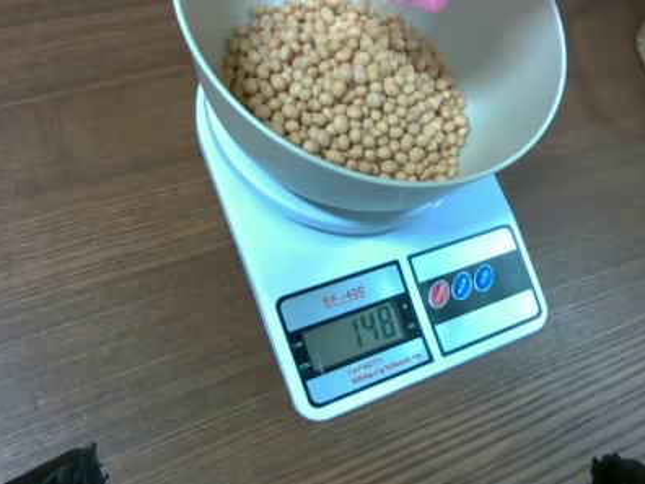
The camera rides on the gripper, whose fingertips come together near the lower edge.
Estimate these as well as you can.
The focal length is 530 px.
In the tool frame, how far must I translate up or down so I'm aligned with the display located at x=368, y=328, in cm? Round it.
down: 6 cm
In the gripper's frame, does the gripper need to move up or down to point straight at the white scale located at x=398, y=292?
down
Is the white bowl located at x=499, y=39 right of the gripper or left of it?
right
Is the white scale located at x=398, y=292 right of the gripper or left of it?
right
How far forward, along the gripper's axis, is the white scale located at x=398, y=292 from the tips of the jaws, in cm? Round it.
approximately 17 cm
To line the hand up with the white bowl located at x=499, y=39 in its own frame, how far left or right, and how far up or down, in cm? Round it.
right: 7 cm and up: 7 cm
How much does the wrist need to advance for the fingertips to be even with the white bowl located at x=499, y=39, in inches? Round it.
approximately 9 in
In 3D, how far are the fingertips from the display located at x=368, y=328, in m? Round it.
approximately 0.17 m
